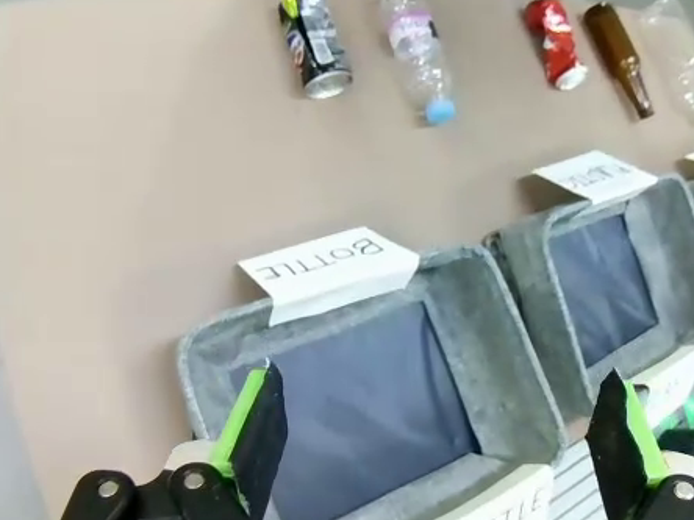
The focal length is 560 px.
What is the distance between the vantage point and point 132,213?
501 mm

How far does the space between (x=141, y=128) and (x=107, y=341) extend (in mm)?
208

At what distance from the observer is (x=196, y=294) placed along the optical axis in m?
0.500

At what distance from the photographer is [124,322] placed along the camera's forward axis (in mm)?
467

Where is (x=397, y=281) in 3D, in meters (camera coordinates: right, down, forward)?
(0.044, 0.019, 0.493)

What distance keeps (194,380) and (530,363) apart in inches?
11.45

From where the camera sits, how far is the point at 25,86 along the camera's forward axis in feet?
1.583

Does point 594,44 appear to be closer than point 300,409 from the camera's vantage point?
No

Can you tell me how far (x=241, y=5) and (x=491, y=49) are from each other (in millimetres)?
309

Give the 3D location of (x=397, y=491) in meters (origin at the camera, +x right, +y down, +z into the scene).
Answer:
(0.046, 0.224, 0.515)

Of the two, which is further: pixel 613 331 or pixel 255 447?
pixel 613 331

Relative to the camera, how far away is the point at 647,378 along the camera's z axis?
574 millimetres

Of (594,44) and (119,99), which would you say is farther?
(594,44)

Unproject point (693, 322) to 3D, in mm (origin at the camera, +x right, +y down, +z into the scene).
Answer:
(460, 83, 652)

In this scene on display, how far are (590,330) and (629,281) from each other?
106 mm

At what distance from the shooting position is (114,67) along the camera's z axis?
0.522m

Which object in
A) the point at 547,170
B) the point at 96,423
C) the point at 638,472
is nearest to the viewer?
the point at 638,472

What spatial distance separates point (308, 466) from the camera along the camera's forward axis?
1.598ft

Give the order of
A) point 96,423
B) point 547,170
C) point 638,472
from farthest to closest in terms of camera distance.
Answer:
point 547,170
point 96,423
point 638,472

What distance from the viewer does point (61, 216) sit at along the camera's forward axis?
0.474 meters

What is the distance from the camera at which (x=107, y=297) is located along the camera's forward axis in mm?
469

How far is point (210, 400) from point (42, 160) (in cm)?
27.2

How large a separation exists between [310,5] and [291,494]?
477mm
